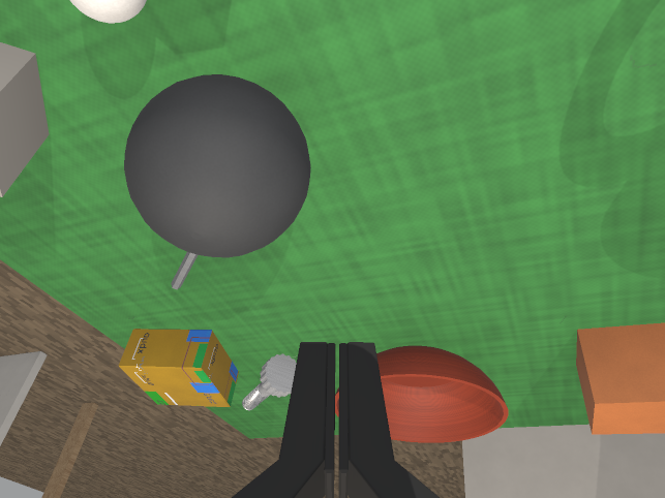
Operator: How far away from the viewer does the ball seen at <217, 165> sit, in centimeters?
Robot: 15.6 centimeters.
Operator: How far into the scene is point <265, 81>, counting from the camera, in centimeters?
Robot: 19.5 centimeters.
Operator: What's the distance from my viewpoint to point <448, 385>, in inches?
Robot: 14.8 inches.
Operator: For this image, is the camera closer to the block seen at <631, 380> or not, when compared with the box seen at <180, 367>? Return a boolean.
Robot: True
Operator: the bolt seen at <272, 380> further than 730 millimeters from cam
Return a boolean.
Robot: False
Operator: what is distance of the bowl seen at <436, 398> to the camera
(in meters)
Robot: 0.383 meters.
